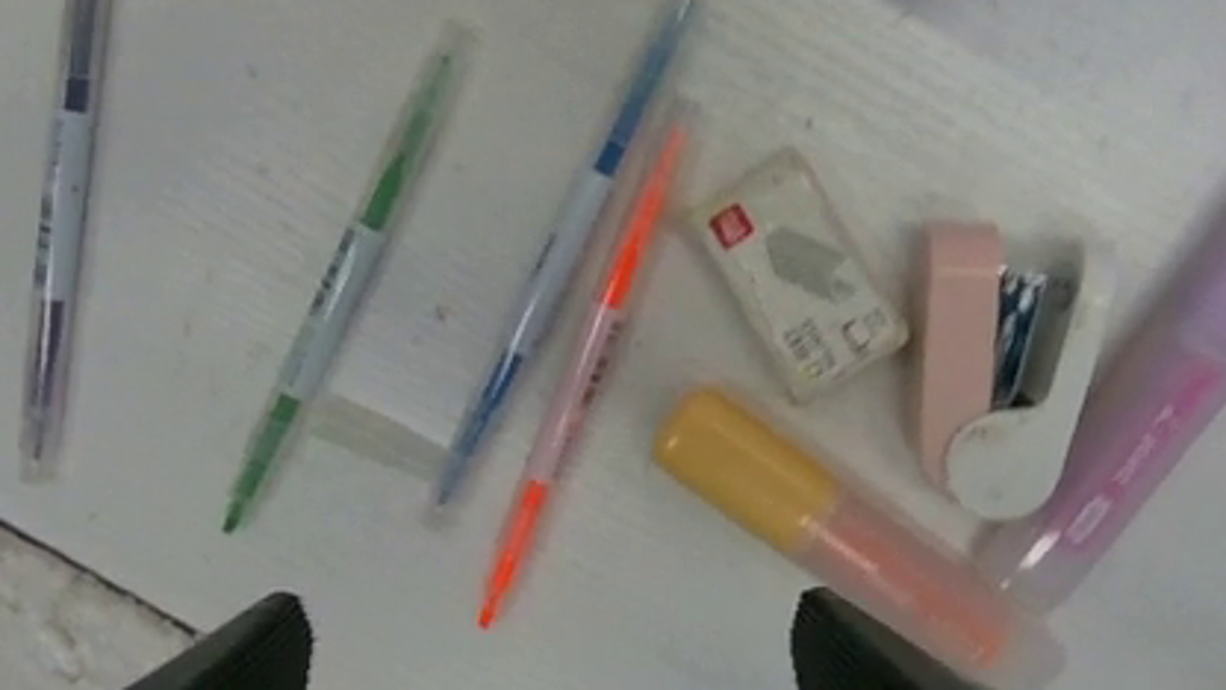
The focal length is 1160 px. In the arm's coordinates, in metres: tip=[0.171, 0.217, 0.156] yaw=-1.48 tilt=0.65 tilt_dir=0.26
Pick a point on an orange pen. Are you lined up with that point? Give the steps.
Orange pen: pixel (579, 390)
Going straight down, the gripper lands at: (628, 381)
Offset right in the image: about -0.011 m
Offset up in the image: about -0.001 m
Image right, in the arm's axes = (cos(yaw), sin(yaw)) = (cos(-1.48), sin(-1.48)) = (0.091, -0.996)
Image up, in the arm's axes = (-sin(yaw), cos(yaw)) = (0.996, 0.091)
Move = offset right * image right + offset up * image up = -0.011 * (0.091, -0.996) + (-0.001) * (0.996, 0.091) = (-0.002, 0.011) m
New position = tip + move = (0.171, 0.217) + (-0.002, 0.011) = (0.169, 0.228) m
Length of the move = sqrt((-0.002)^2 + 0.011^2) = 0.011 m
Lined up (within 0.02 m)? 0.011 < 0.02, so yes
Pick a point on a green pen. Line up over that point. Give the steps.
Green pen: pixel (363, 243)
Going straight down, the gripper lands at: (628, 381)
Offset right in the image: about -0.066 m
Offset up in the image: about 0.034 m
Image right, in the arm's axes = (cos(yaw), sin(yaw)) = (cos(-1.48), sin(-1.48)) = (0.091, -0.996)
Image up, in the arm's axes = (-sin(yaw), cos(yaw)) = (0.996, 0.091)
Move = offset right * image right + offset up * image up = -0.066 * (0.091, -0.996) + 0.034 * (0.996, 0.091) = (0.028, 0.069) m
New position = tip + move = (0.171, 0.217) + (0.028, 0.069) = (0.199, 0.286) m
Length of the move = sqrt(0.028^2 + 0.069^2) = 0.074 m
Lined up already (within 0.02 m)? 0.074 >= 0.02, so no
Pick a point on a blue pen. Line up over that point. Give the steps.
Blue pen: pixel (540, 302)
Going straight down, the gripper lands at: (628, 381)
Offset right in the image: about -0.021 m
Offset up in the image: about 0.021 m
Image right, in the arm's axes = (cos(yaw), sin(yaw)) = (cos(-1.48), sin(-1.48)) = (0.091, -0.996)
Image up, in the arm's axes = (-sin(yaw), cos(yaw)) = (0.996, 0.091)
Move = offset right * image right + offset up * image up = -0.021 * (0.091, -0.996) + 0.021 * (0.996, 0.091) = (0.019, 0.023) m
New position = tip + move = (0.171, 0.217) + (0.019, 0.023) = (0.190, 0.240) m
Length of the move = sqrt(0.019^2 + 0.023^2) = 0.030 m
Lined up already (within 0.02 m)? 0.030 >= 0.02, so no
